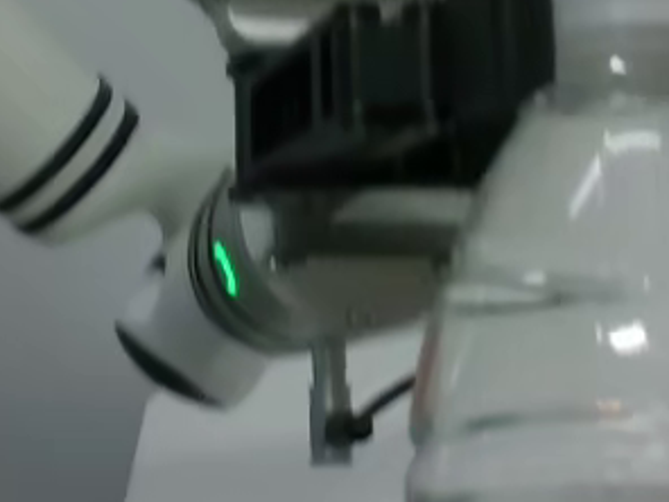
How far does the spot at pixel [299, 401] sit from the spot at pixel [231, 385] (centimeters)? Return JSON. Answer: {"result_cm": 27.5}
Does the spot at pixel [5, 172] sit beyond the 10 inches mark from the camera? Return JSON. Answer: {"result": true}
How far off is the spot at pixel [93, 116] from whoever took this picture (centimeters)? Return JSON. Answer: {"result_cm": 46.7}
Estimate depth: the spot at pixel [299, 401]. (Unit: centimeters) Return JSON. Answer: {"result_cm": 76.0}
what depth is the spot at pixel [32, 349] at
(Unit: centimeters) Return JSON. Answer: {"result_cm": 83.6}
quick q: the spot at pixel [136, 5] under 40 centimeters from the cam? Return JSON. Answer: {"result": false}
